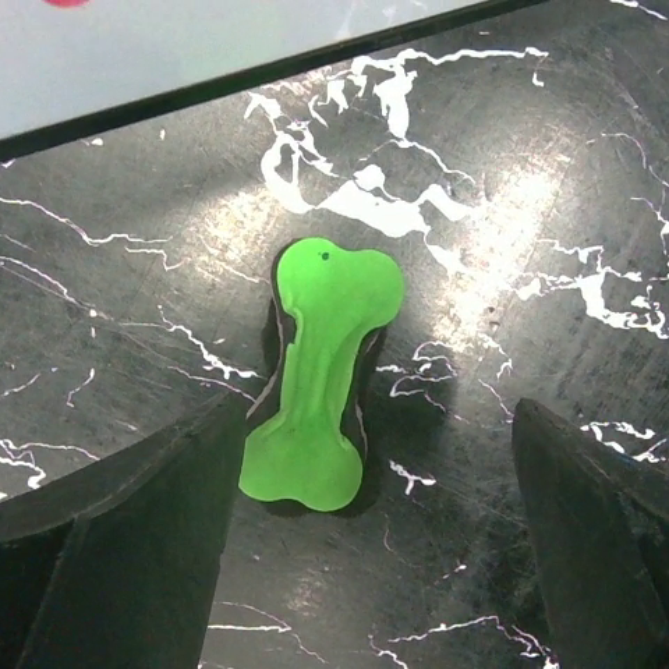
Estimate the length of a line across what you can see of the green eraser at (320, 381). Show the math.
Physical span ≈ 7.0 cm
Edge pixels: (300, 502), (343, 250)
Span in the image = √((343 − 300)² + (502 − 250)²) = 256 px
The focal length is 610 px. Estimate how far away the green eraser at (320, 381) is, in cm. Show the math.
Distance = focal length × physical span ÷ span in the image = 610 × 7.0 ÷ 256 = 16.7 cm
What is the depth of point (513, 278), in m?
0.186
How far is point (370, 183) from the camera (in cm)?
17.7
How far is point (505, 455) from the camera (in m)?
0.193
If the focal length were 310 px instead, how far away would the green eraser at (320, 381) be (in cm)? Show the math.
Distance = focal length × physical span ÷ span in the image = 310 × 7.0 ÷ 256 = 8.5 cm
